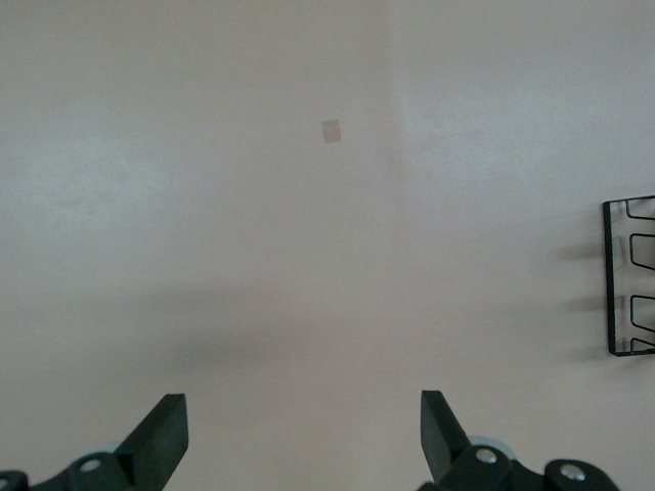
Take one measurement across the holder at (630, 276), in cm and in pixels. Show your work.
True size ≈ 22.6 cm
Opposite edges: (628, 198), (628, 355)
Size in pixels = 355 - 198 = 157 px
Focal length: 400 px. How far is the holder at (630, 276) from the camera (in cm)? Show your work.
Depth = focal length × true size / size in pixels = 400 × 22.6 / 157 = 57.6 cm
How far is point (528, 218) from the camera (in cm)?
55.7
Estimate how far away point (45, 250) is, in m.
0.573
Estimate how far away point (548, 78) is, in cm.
53.6
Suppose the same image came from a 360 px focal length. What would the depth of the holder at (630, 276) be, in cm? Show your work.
Depth = focal length × true size / size in pixels = 360 × 22.6 / 157 = 51.8 cm
